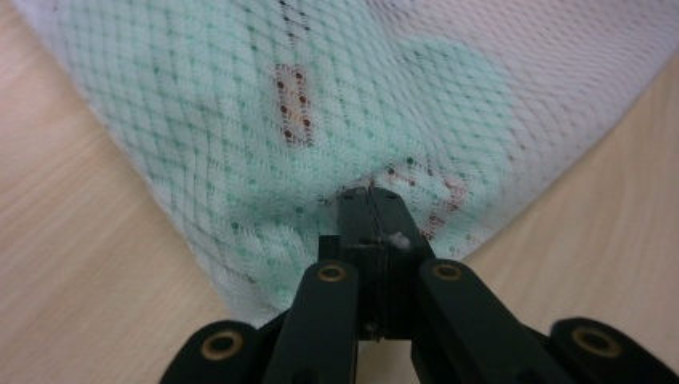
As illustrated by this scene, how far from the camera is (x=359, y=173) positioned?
12.3 cm

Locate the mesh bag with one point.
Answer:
[241,120]

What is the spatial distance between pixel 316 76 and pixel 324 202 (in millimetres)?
47

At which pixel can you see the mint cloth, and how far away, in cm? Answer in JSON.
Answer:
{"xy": [447, 120], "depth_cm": 15.3}

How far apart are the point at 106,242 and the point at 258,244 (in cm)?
6.7

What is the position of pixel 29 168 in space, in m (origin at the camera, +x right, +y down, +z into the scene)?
(-0.121, -0.009, 0.135)

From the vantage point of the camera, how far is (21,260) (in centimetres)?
12.2

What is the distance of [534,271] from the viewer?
0.142 metres

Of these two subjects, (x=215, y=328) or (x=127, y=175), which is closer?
(x=215, y=328)

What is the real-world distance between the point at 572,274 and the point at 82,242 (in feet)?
0.628

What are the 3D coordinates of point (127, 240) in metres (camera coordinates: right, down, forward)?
(-0.079, 0.018, 0.129)

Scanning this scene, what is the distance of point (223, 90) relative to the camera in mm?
127

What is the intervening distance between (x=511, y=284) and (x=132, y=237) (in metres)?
0.148

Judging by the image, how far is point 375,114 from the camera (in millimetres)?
130

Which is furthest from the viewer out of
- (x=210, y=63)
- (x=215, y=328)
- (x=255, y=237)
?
(x=210, y=63)

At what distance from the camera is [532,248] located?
0.146 meters

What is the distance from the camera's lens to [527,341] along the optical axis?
5.2cm

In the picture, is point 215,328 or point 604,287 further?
point 604,287

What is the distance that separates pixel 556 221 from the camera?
0.152m
